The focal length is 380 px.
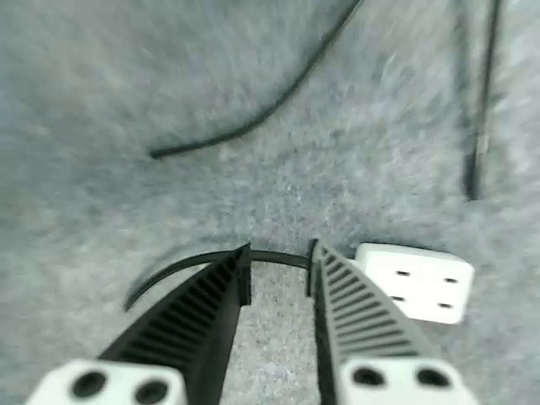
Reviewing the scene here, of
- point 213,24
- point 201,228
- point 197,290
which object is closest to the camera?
point 197,290

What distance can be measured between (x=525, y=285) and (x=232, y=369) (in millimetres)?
153

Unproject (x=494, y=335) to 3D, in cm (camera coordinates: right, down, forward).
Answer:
(11.3, 6.7, 19.3)

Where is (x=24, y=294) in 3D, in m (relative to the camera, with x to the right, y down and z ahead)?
(-0.133, 0.050, 0.207)

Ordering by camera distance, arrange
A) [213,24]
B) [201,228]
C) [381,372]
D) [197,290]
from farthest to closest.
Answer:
[201,228] > [213,24] > [197,290] > [381,372]

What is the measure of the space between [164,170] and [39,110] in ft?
0.217

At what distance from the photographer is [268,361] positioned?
0.203 meters

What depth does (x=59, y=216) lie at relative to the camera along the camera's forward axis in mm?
196

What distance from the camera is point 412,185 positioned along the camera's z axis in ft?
0.583

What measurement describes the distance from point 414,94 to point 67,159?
167 millimetres

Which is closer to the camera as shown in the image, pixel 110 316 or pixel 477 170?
pixel 477 170

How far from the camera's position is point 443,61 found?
16.5cm

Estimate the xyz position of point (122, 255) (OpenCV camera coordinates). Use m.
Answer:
(-0.076, 0.027, 0.197)

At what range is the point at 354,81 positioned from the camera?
0.558 ft

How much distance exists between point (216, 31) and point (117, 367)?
143 millimetres

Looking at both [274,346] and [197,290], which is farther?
[274,346]

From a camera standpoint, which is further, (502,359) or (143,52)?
(502,359)

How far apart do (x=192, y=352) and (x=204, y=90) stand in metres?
0.124

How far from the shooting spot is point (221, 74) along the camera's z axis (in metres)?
0.174

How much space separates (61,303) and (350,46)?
196 millimetres

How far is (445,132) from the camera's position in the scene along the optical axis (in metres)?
0.172

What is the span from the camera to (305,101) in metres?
0.174

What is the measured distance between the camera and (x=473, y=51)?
0.163 m
